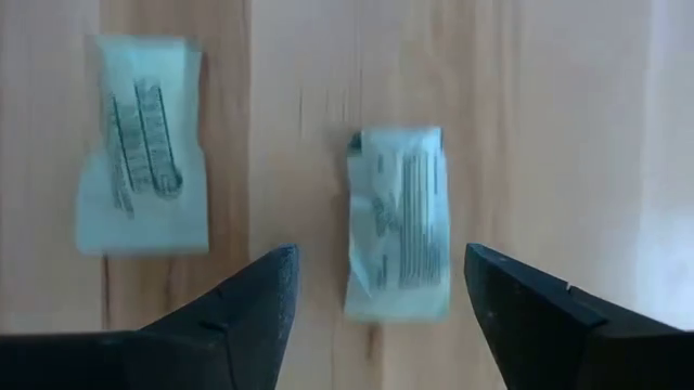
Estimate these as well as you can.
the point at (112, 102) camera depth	0.101 m.
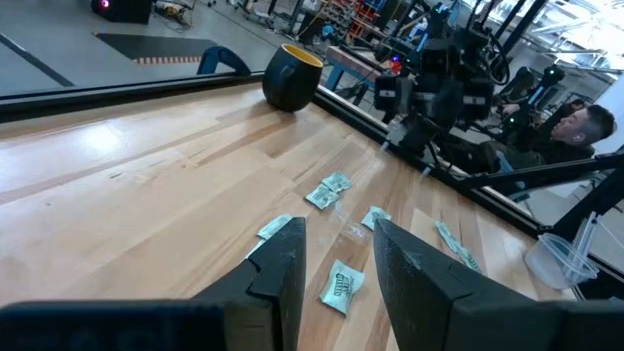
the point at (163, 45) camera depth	2.814 m.
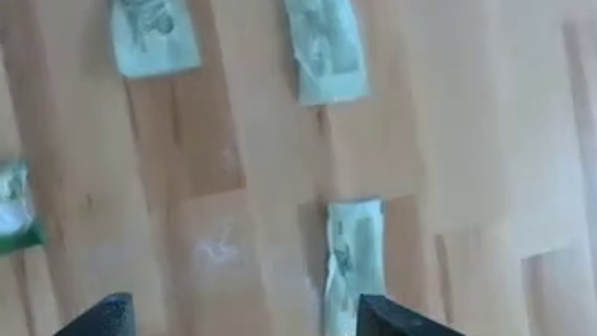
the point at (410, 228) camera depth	0.288 m.
